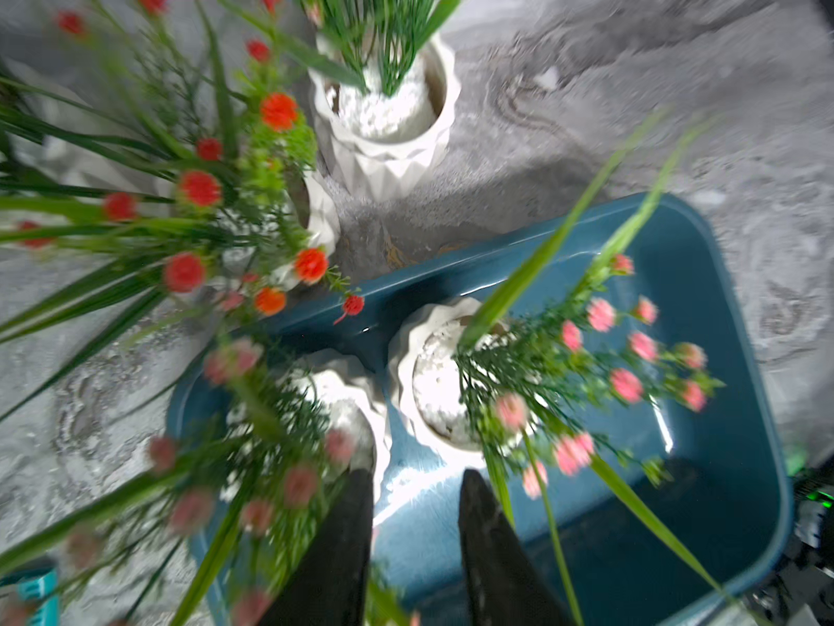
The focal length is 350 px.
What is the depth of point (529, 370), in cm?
14.0
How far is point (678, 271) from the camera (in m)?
0.260
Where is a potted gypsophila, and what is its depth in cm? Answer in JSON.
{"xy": [381, 122], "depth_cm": 21.2}
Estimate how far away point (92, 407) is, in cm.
23.5
